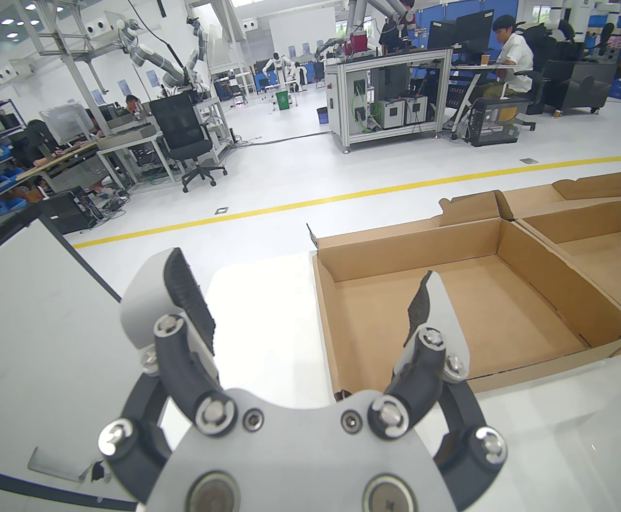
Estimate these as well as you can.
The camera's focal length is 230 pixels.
**Question:** Estimate how far from the lens pixel (195, 200) is.
[a] 1.33 meters [b] 2.61 meters
**Answer:** b

**Question:** I need to know which of pixel (298, 143) and pixel (373, 173) is farther from the camera.
[a] pixel (298, 143) [b] pixel (373, 173)
**Answer:** a

**Question:** I want to know how far pixel (282, 274) is from the camera.
[a] 0.14 meters [b] 0.80 meters [c] 0.45 meters [d] 0.26 meters
**Answer:** c

**Question:** Which object has the greater depth, pixel (319, 171) or pixel (220, 124)?
[a] pixel (220, 124) [b] pixel (319, 171)
**Answer:** a

**Question:** Camera distance of pixel (538, 335)?
[a] 0.27 meters [b] 0.52 meters
**Answer:** a

